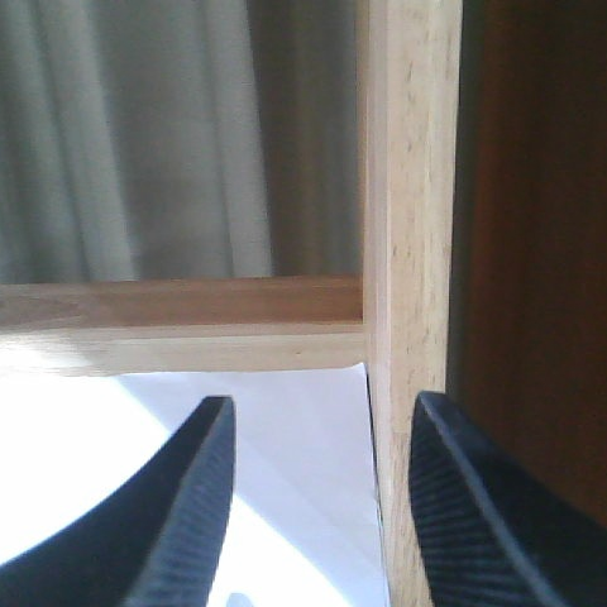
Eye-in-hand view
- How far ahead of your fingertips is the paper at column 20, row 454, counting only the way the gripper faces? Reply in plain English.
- Looking down the gripper's axis, the fingertips are behind the paper at column 20, row 454 by 0.157m.
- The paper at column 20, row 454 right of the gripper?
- nope
